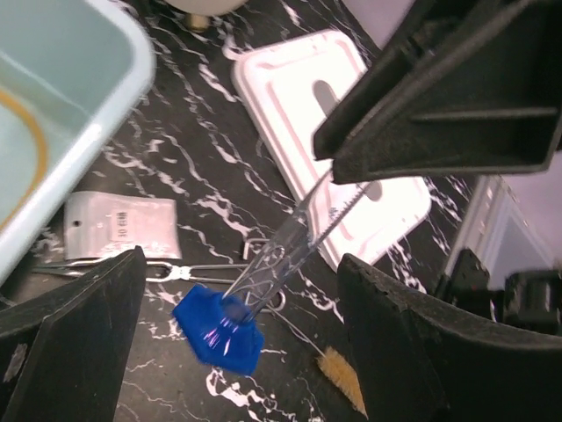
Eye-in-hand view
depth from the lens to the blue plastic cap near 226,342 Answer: approx. 188 millimetres
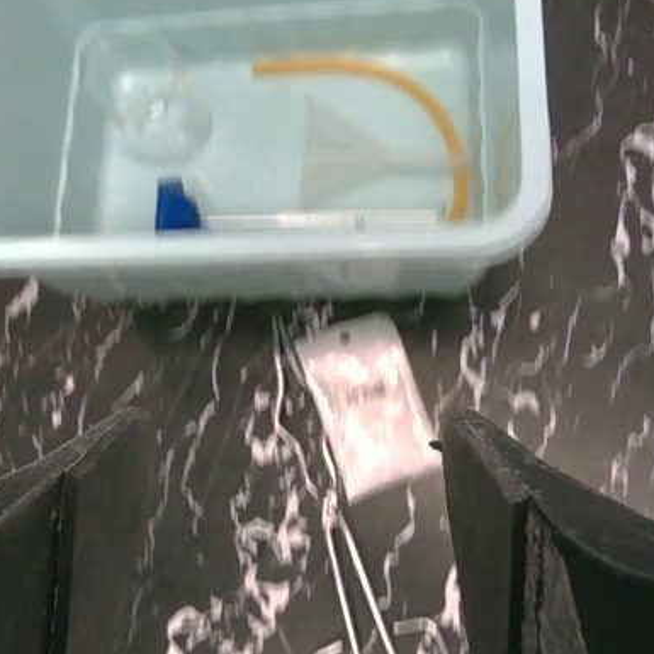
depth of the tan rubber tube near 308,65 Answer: approx. 482 millimetres
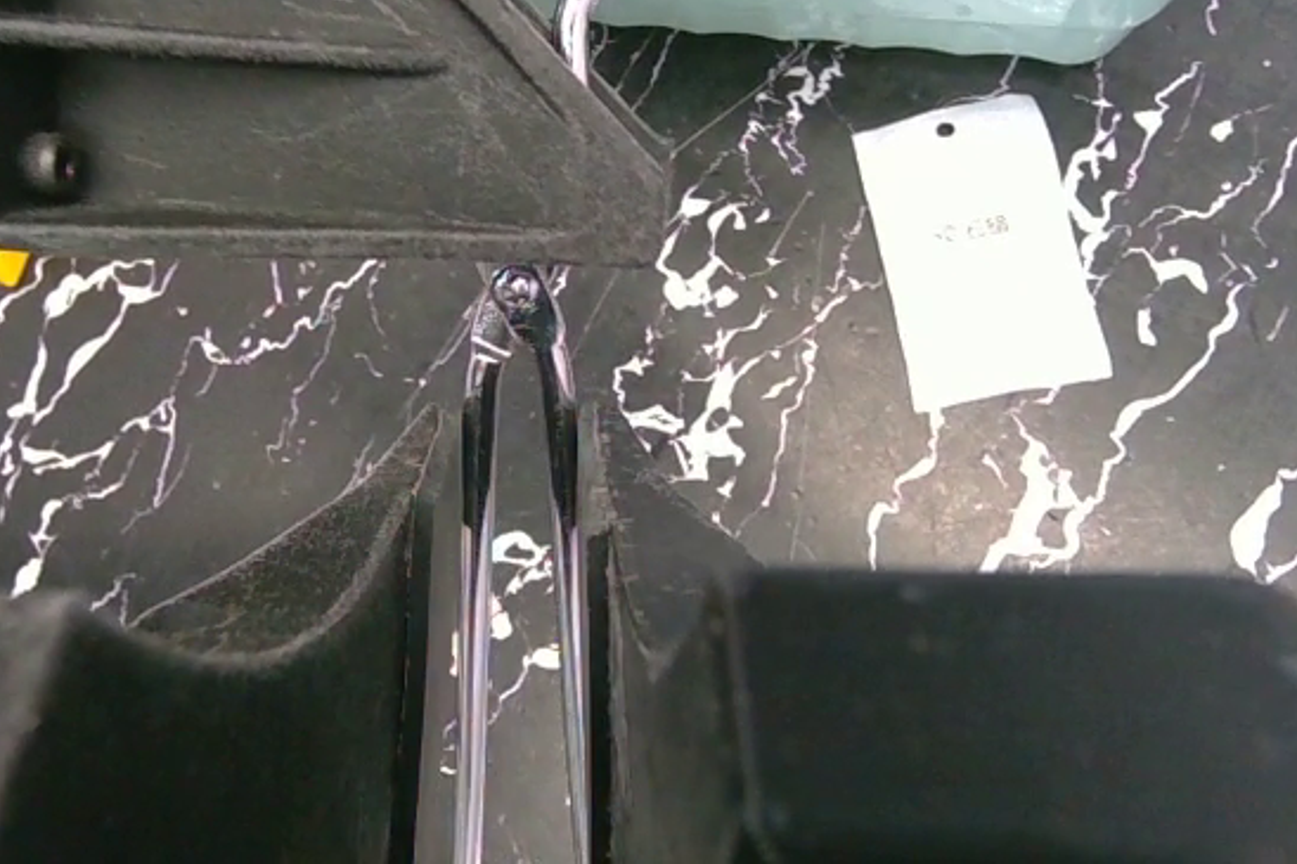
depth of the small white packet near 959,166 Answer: approx. 332 millimetres
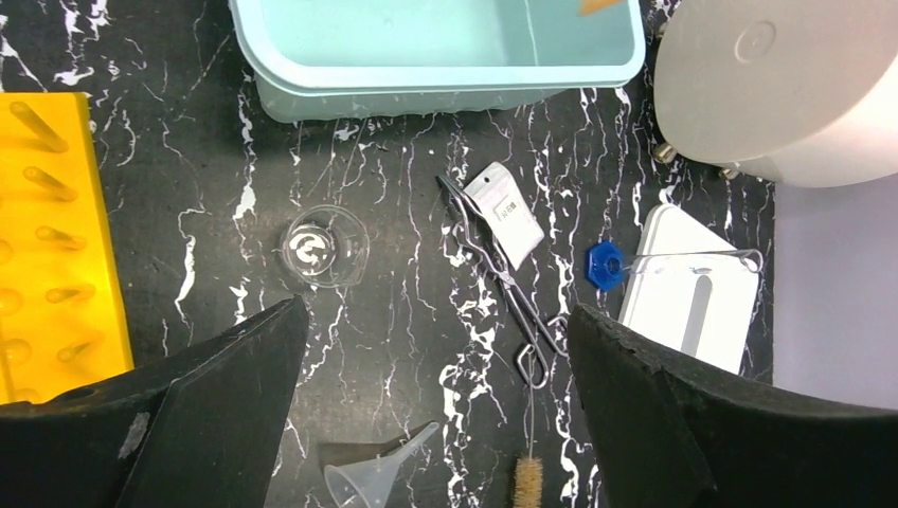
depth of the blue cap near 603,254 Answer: approx. 510 millimetres
